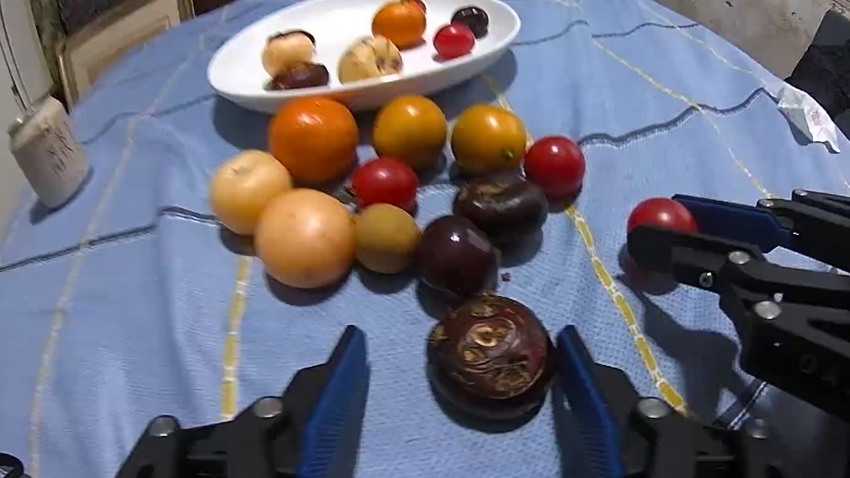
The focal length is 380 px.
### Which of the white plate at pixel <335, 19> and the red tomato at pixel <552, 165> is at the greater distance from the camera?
white plate

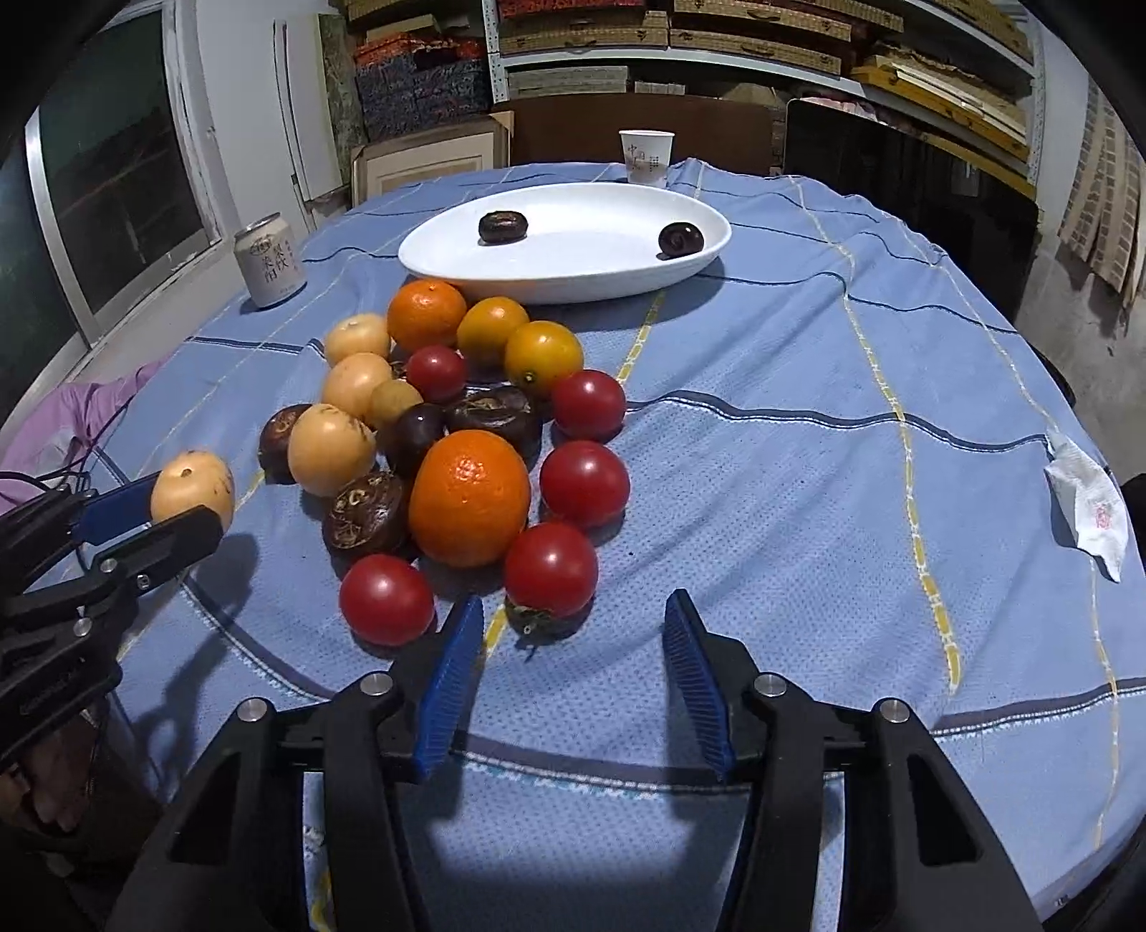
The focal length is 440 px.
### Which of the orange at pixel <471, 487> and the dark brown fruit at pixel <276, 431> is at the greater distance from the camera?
dark brown fruit

